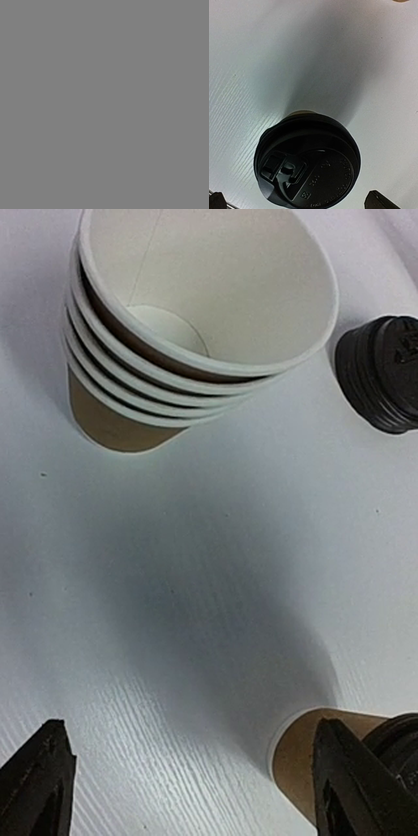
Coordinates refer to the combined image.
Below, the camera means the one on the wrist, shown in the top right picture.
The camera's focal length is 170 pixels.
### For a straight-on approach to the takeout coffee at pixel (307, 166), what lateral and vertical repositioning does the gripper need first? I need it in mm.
right: 9 mm, then up: 5 mm

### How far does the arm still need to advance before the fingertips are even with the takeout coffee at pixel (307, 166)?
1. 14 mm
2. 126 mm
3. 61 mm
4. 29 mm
4.

